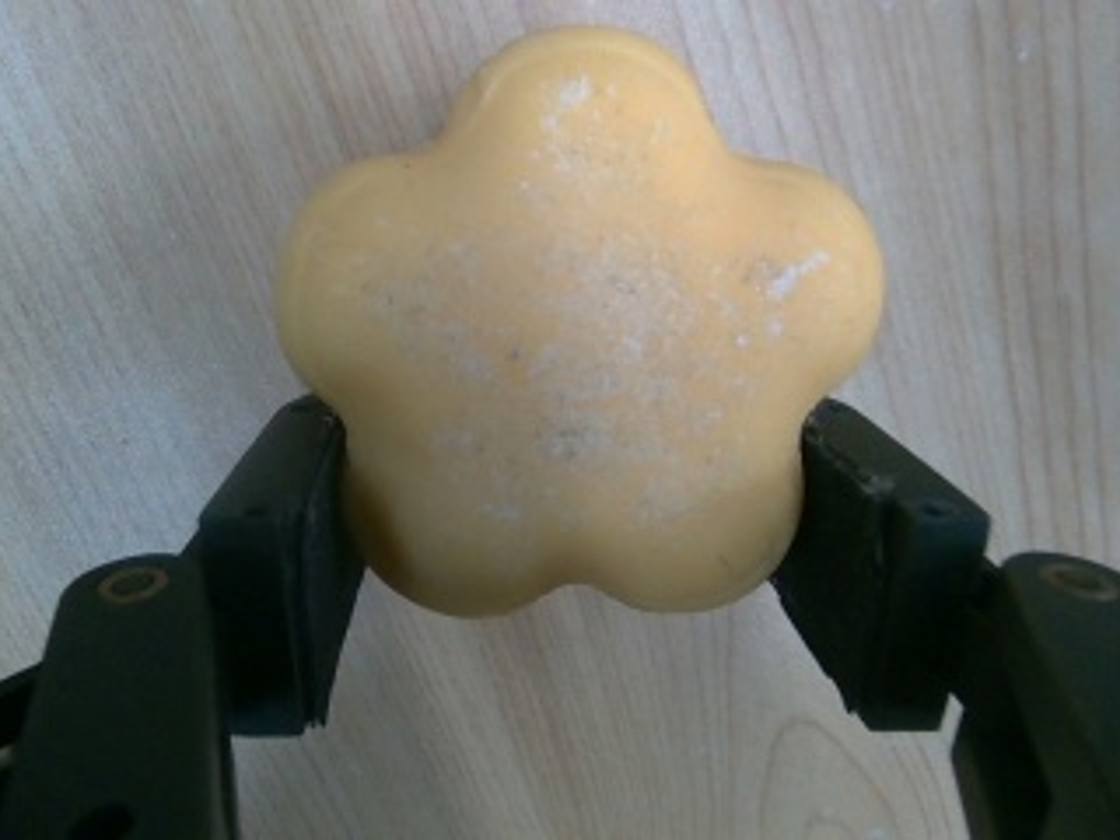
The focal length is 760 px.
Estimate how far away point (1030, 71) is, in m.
0.105
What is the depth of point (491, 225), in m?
0.065
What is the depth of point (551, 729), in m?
0.126
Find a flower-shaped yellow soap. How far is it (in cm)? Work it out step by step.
Pixel: (582, 288)
Endpoints: (342, 171), (792, 528)
Apparent size = sqrt((792 - 342)^2 + (528 - 171)^2) = 574 px
Physical size ≈ 5.5 cm
Distance from the camera = focal length * physical size / apparent size = 760 * 5.5 / 574 = 7.3 cm
